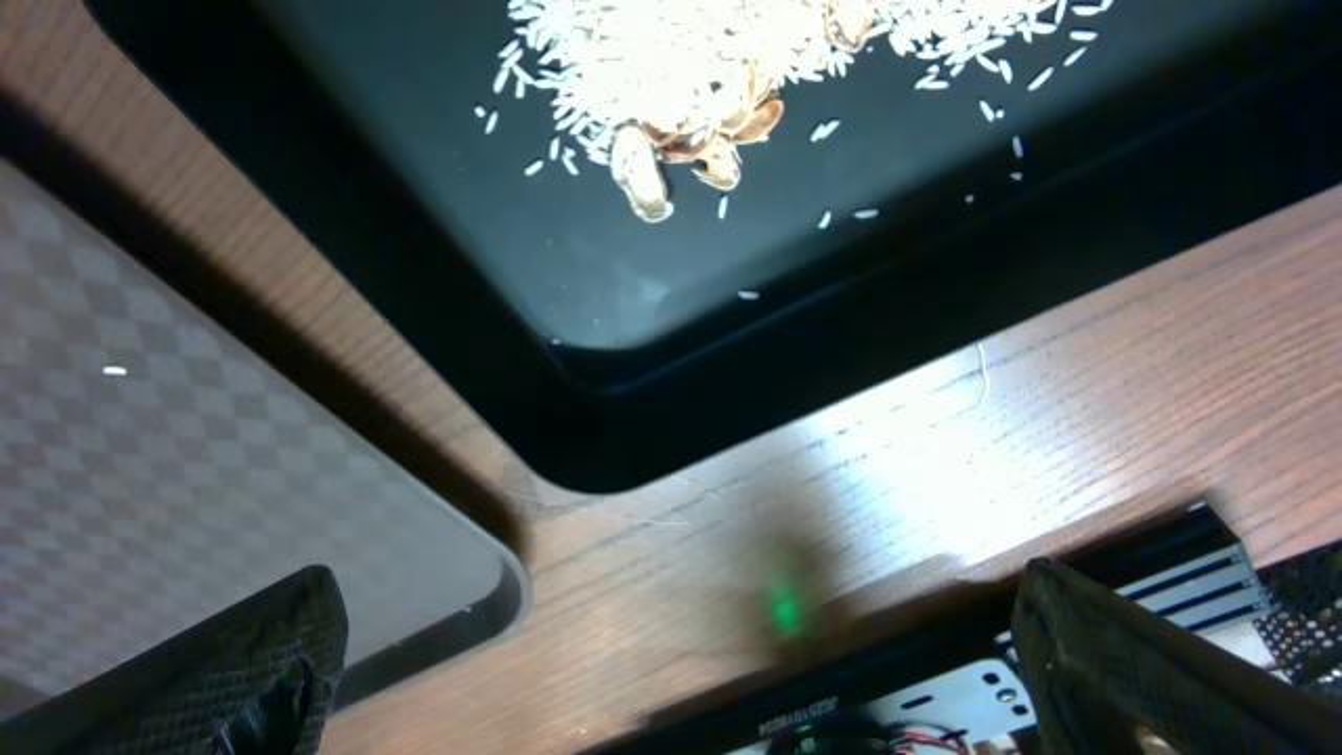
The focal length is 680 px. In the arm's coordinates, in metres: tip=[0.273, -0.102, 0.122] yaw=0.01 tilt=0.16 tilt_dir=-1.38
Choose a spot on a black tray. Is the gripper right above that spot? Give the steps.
Black tray: at (567, 305)
Going straight down, the gripper lands at: (654, 246)
Gap right in the image ~ -0.028 m
Gap up in the image ~ -0.020 m
Image right, in the arm's axes = (cos(yaw), sin(yaw)) = (cos(0.01), sin(0.01)) = (1.000, 0.010)
Image up, in the arm's axes = (-sin(yaw), cos(yaw)) = (-0.010, 1.000)
Move = gap right * image right + gap up * image up = -0.028 * (1.000, 0.010) + (-0.020) * (-0.010, 1.000) = (-0.028, -0.020) m
New position = tip + move = (0.273, -0.102) + (-0.028, -0.020) = (0.245, -0.122) m
Length of the move = sqrt((-0.028)**2 + (-0.020)**2) = 0.034 m
Lined up (within 0.02 m)? 0.034 >= 0.02, so no
